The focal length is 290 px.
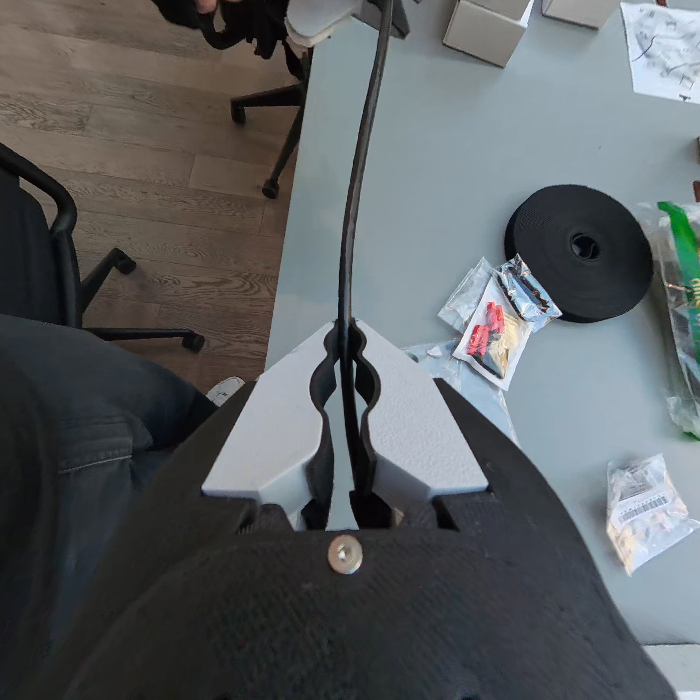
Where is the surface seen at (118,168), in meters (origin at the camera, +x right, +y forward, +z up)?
(-0.926, 1.175, 0.726)

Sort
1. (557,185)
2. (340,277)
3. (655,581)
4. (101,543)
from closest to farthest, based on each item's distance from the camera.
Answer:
(340,277)
(101,543)
(655,581)
(557,185)

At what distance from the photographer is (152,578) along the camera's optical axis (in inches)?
1.98

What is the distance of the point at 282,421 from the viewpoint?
8.1 cm

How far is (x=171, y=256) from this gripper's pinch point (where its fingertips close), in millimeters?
1230

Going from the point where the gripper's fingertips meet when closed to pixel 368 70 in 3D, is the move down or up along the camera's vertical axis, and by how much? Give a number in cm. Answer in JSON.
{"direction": "up", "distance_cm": 39.8}

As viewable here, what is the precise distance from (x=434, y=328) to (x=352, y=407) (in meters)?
0.244

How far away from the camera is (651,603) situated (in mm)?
309

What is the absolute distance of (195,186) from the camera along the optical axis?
1.188 metres

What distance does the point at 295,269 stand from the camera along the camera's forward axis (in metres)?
0.354

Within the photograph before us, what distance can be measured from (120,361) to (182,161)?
1212 mm

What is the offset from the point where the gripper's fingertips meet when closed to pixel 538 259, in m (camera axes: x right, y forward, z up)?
(0.236, 0.211, 0.100)

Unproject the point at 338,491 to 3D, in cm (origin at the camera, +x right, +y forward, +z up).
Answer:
(-1.2, 30.6, -14.7)

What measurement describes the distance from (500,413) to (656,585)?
23.8 cm

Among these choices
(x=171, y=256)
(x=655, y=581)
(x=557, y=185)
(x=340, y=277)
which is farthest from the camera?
(x=171, y=256)

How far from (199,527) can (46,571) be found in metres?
0.240

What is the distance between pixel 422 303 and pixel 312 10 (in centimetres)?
26.0

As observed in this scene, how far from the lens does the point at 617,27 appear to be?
1.673 feet

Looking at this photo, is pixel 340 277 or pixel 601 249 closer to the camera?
pixel 340 277

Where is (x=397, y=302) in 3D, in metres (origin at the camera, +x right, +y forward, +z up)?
(0.058, 0.357, 0.058)

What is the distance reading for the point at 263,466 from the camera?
0.226 ft

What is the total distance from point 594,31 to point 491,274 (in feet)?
1.729

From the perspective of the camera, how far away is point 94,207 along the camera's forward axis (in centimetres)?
113.3

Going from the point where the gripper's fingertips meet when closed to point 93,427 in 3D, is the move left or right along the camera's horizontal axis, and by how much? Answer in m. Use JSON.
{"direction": "left", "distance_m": 0.235}

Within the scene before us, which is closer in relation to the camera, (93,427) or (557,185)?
(93,427)

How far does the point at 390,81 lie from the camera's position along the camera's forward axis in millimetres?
431

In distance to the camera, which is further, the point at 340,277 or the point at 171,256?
the point at 171,256
